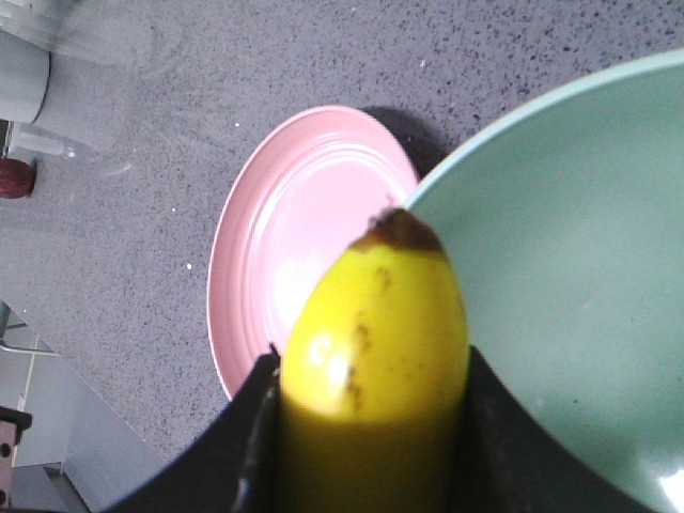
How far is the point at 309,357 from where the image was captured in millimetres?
86

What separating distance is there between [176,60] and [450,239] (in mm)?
487

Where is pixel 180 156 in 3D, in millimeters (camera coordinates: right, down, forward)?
(-162, -87, 513)

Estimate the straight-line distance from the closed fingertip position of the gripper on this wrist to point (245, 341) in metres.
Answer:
0.25

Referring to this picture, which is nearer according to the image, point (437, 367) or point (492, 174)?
point (437, 367)

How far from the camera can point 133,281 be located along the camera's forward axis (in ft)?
1.79

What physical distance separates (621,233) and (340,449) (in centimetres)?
12.6

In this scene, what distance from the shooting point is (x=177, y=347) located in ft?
1.47

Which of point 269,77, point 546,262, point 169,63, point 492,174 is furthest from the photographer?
point 169,63

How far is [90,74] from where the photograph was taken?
793 mm

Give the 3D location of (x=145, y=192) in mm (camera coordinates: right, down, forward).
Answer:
(-213, -56, 559)

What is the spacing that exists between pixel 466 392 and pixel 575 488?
0.03m

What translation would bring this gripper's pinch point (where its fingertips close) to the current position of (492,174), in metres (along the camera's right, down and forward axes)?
(0.041, -0.052, 0.034)

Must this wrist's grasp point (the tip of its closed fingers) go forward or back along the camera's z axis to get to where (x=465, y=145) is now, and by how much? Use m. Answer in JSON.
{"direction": "forward", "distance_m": 0.029}

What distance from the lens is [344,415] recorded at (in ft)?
0.27

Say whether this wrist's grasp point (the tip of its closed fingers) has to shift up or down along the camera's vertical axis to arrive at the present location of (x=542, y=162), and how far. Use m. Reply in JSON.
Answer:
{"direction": "up", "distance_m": 0.055}

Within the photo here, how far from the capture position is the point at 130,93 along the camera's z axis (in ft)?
2.12

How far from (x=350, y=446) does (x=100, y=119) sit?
746 mm

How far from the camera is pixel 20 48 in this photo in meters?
0.96

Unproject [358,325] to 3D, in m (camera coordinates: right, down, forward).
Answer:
(0.002, 0.013, 0.084)

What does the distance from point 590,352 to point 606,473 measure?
0.04 metres

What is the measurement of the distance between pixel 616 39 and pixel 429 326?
7.70 inches

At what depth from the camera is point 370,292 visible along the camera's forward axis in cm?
8.7

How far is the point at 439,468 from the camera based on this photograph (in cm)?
7.2

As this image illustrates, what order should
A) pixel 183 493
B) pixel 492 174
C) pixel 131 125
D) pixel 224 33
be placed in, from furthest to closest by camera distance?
pixel 131 125, pixel 224 33, pixel 492 174, pixel 183 493

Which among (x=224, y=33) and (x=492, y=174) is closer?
(x=492, y=174)

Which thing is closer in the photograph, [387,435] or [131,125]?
[387,435]
